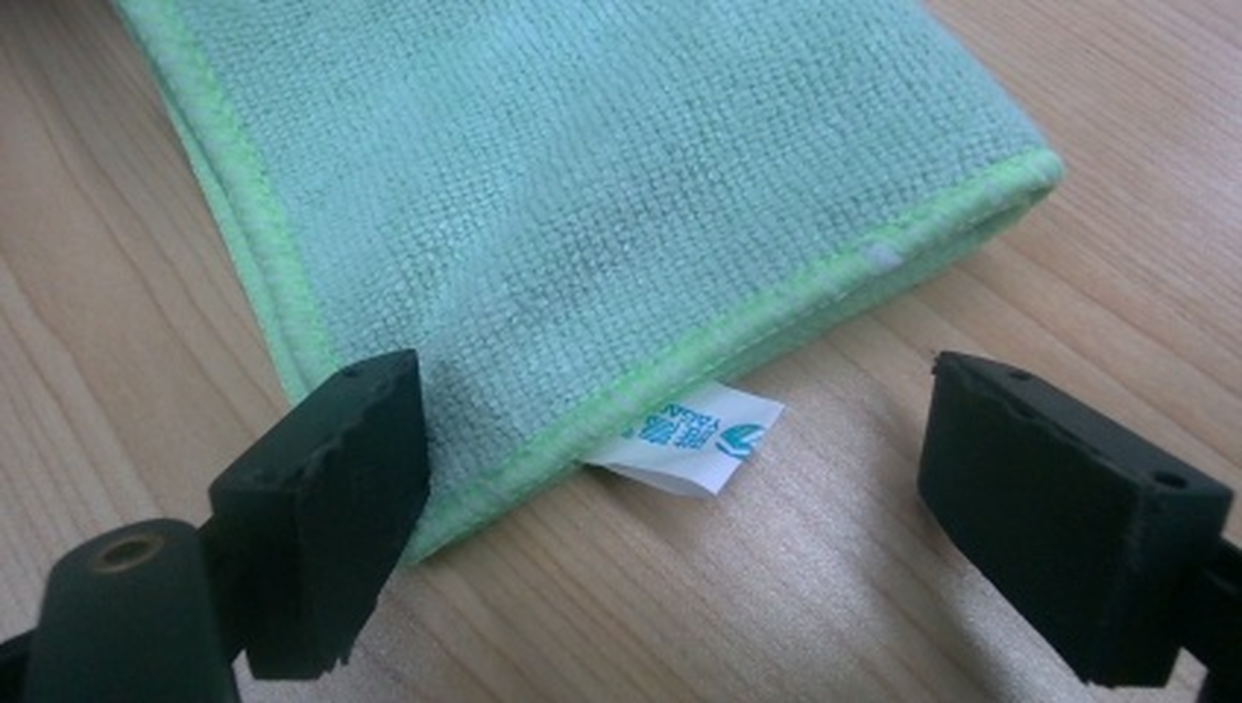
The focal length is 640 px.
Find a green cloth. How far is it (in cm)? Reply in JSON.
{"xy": [584, 197], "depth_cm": 9.5}
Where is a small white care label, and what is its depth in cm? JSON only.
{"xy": [678, 452], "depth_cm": 8.7}
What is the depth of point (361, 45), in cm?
11.5
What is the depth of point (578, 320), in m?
0.09
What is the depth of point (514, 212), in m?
0.10
